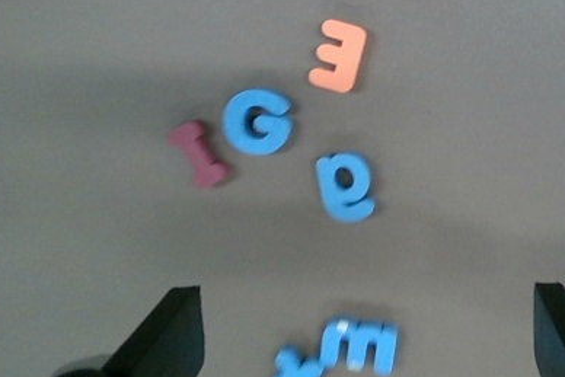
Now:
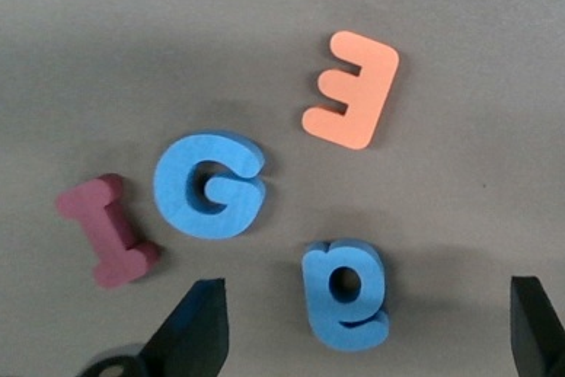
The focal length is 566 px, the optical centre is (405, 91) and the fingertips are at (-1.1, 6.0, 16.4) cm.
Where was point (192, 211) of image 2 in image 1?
[248, 138]
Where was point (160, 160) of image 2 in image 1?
[226, 108]
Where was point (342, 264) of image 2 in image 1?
[341, 165]
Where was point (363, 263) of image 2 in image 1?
[354, 165]
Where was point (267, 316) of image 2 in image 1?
[297, 204]
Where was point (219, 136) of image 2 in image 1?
[260, 90]
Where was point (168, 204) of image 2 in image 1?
[232, 134]
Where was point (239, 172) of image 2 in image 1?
[274, 112]
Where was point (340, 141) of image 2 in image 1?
[333, 89]
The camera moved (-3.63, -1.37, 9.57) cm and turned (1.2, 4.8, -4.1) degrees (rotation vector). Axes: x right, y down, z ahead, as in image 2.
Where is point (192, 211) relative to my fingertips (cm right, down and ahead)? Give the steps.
In image 1: (248, 138)
Lens distortion: small
With the camera's turn undone = (248, 138) rotated by (-1.2, -4.8, 4.1) degrees = (192, 138)
Parallax in y = 138 - 211 = -73 px
Pixels from centre = 138 - 91 = 47 px
Depth = (focal length · move down - pixels from centre · move ahead) / parallax = (566 · (-1.37) - 47 · 9.57) / (-73) = (-775.42 - 449.79) / (-73) = -1225.21 / (-73) = 16.8 cm
Right of the camera = (x - centre x) · depth / focal length = (192 - 405) · 16.8 / 566 = -6.3 cm
Down from the camera = (y - centre y) · depth / focal length = (211 - 91) · 16.8 / 566 = 3.6 cm
Offset = (right, down, depth) - fingertips = (-6.3, 3.6, 16.8) - (-1.1, 6.0, 16.4) = (-5.2, -2.4, 0.4) cm
Between the fingers? no
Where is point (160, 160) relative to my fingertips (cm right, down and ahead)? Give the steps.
In image 1: (226, 108)
Lens distortion: small
With the camera's turn undone = (226, 108) rotated by (-1.2, -4.8, 4.1) degrees = (171, 106)
Parallax in y = 106 - 160 = -54 px
Pixels from centre = 106 - 91 = 15 px
Depth = (focal length · move down - pixels from centre · move ahead) / parallax = (566 · (-1.37) - 15 · 9.57) / (-54) = (-775.42 - 143.55) / (-54) = -918.97 / (-54) = 17.0 cm
Right of the camera = (x - centre x) · depth / focal length = (160 - 405) · 17.0 / 566 = -7.4 cm
Down from the camera = (y - centre y) · depth / focal length = (160 - 91) · 17.0 / 566 = 2.1 cm
Offset = (right, down, depth) - fingertips = (-7.4, 2.1, 17.0) - (-1.1, 6.0, 16.4) = (-6.3, -3.9, 0.6) cm
Between the fingers? no
